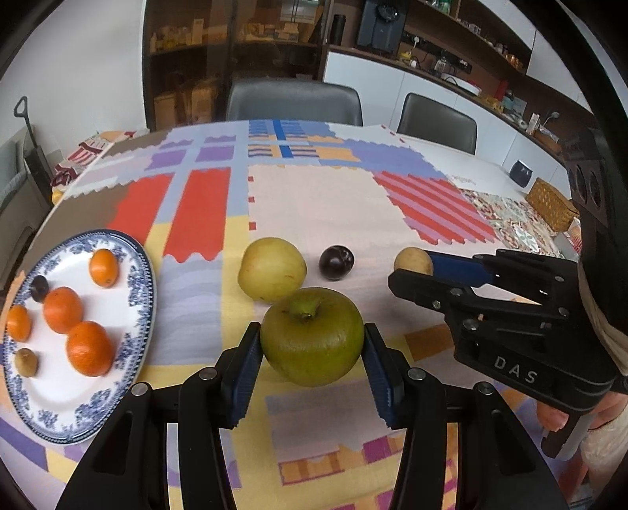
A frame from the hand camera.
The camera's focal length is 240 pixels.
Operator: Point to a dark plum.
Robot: (336, 262)
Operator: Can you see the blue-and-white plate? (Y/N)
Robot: Y
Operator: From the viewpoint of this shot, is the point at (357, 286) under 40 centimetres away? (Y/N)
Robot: Y
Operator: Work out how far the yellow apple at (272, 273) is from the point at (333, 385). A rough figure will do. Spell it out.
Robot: Nine centimetres
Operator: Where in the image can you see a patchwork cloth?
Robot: (315, 204)
